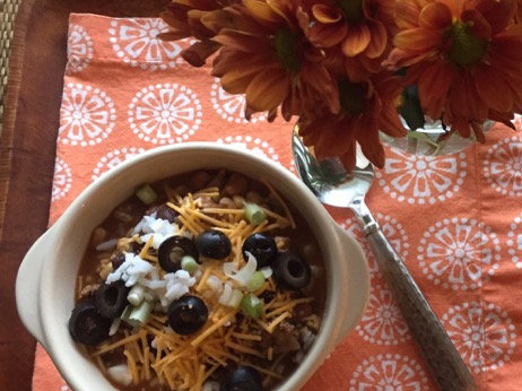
From the viewpoint of this photo, the orange patterned napkin is 58.8 centimeters away.
By my estimate, the white ceramic bowl seen at [70, 248] is 54.6 centimeters from the camera.
Of the pair the surface at [471, 347] and the surface at [365, 106], the one farther out is the surface at [471, 347].
The surface at [396, 229] sits 60.8 centimeters from the camera.
The distance of the white ceramic bowl seen at [70, 248] from the orange patterned napkin seen at [364, 367] is about 15.8 centimeters.
The surface at [289, 194] sits 55.5 centimeters from the camera.
